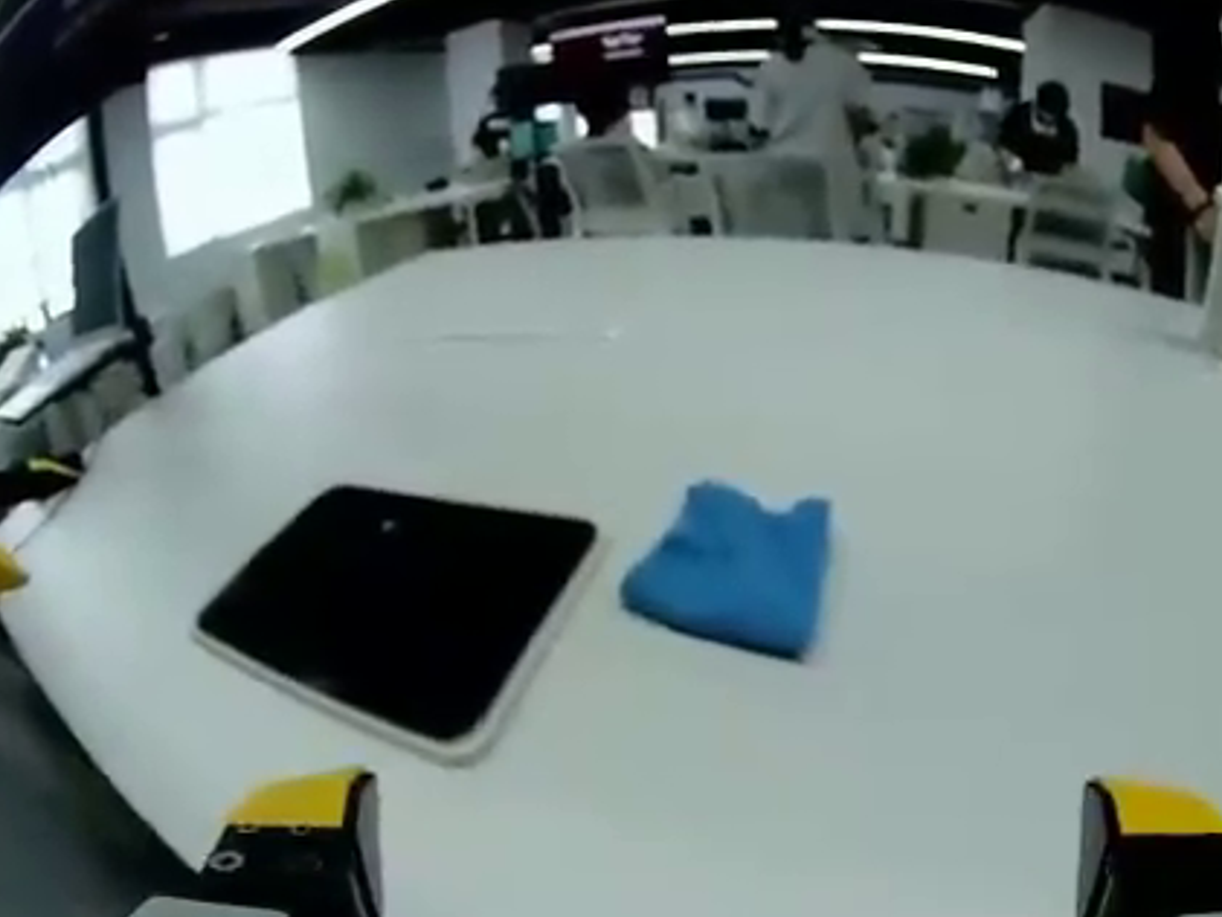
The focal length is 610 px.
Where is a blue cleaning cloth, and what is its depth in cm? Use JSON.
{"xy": [735, 570], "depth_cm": 29.0}
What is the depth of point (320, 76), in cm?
382.8
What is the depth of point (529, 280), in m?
0.882
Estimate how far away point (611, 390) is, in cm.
51.2
